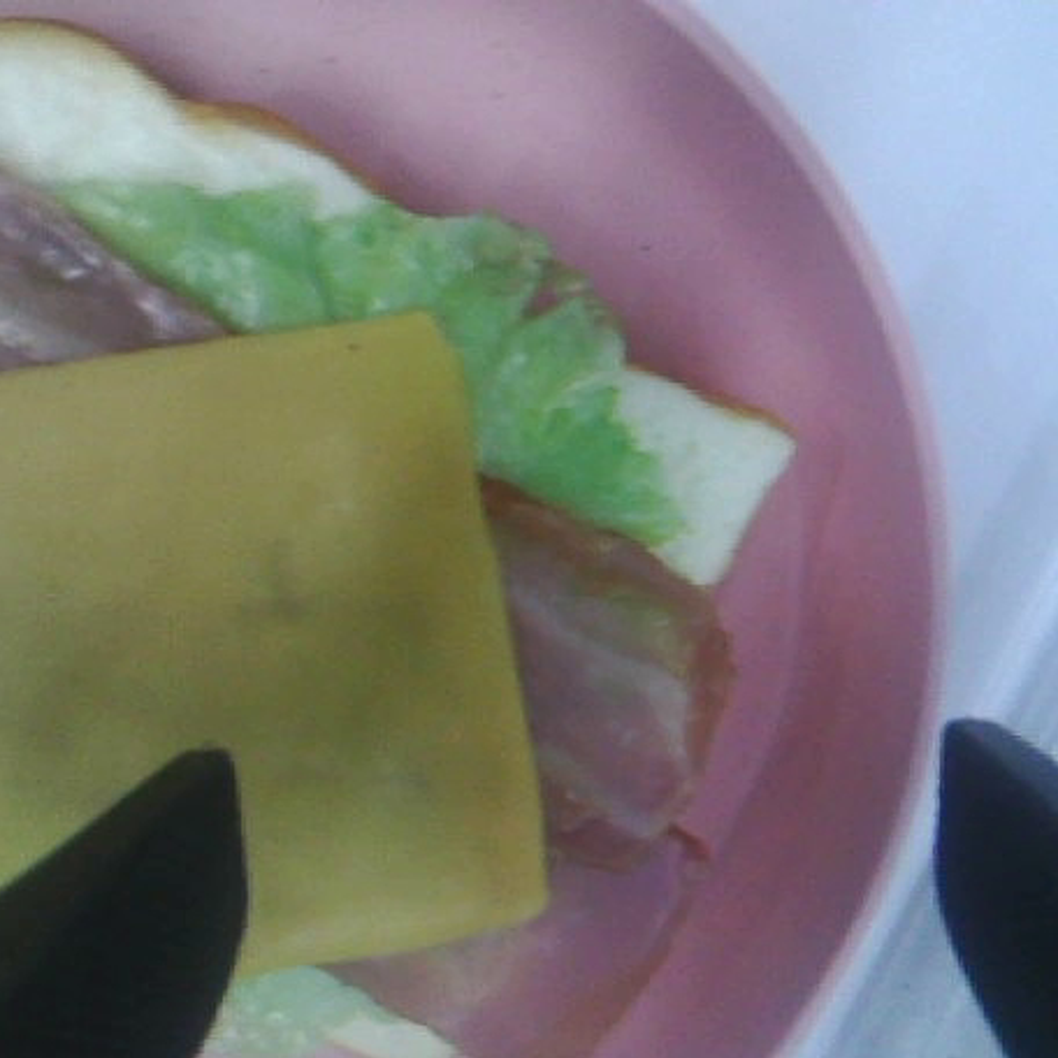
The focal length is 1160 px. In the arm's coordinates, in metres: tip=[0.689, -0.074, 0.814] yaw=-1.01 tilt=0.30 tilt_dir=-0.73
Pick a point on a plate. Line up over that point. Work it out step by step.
Plate: pixel (599, 121)
Spot straight below the gripper: (502, 693)
Offset right in the picture ≈ 0.025 m
Offset up in the picture ≈ 0.072 m
Picture right, in the arm's axes = (cos(yaw), sin(yaw)) = (cos(-1.01), sin(-1.01)) = (0.532, -0.847)
Picture up, in the arm's axes = (-sin(yaw), cos(yaw)) = (0.847, 0.532)
Move = offset right · picture right + offset up · picture up = 0.025 · (0.532, -0.847) + 0.072 · (0.847, 0.532) = (0.074, 0.017) m
Target = tip + move = (0.689, -0.074) + (0.074, 0.017) = (0.763, -0.057) m
Length of the move = √(0.074² + 0.017²) = 0.076 m
Lined up before the move (within 0.02 m)? 0.076 ≥ 0.02, so no
